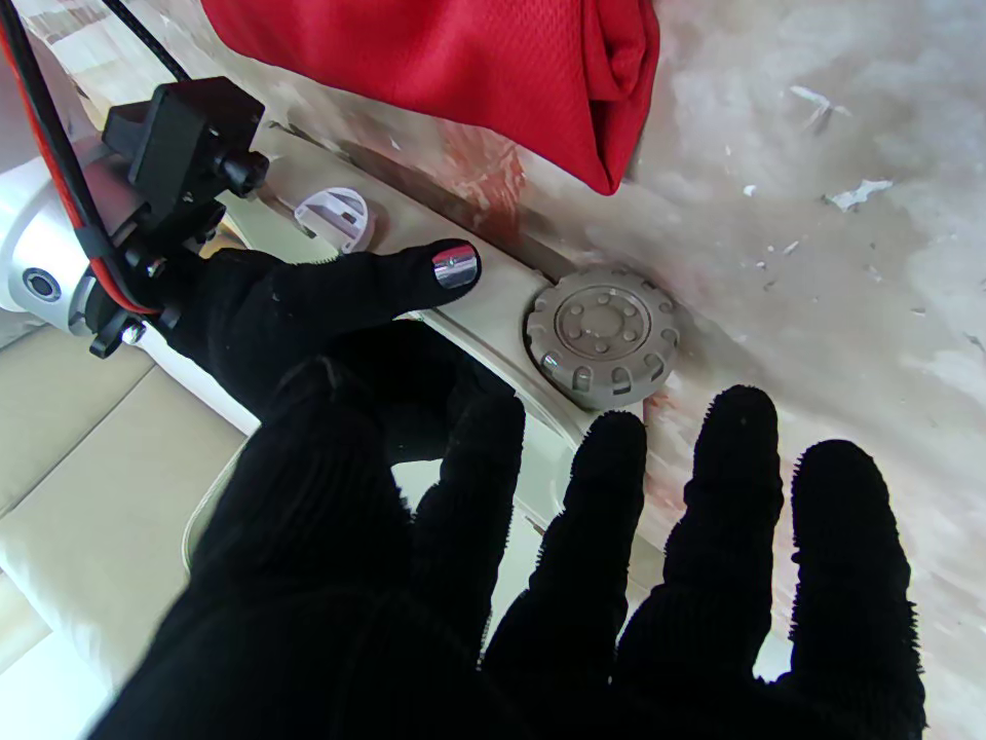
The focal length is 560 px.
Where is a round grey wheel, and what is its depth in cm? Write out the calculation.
Location: (600, 325)
Opposite edges: (557, 285), (658, 387)
Span in the image = sqrt((658 - 557)**2 + (387 - 285)**2) = 144 px
Actual span ~ 5.3 cm
Depth = focal length * actual span / span in the image = 560 * 5.3 / 144 = 20.6 cm
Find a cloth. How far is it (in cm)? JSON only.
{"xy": [527, 68], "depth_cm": 14.5}
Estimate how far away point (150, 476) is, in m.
0.528
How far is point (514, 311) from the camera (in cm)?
21.6
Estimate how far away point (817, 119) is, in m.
0.131
